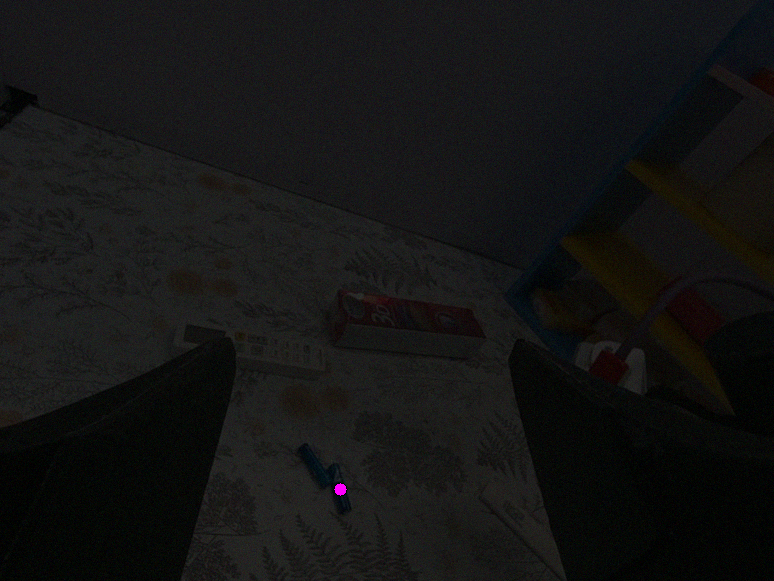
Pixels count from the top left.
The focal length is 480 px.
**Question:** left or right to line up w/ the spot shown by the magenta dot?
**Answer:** Easy: left.

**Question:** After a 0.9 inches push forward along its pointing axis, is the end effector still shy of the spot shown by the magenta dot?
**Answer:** Yes.

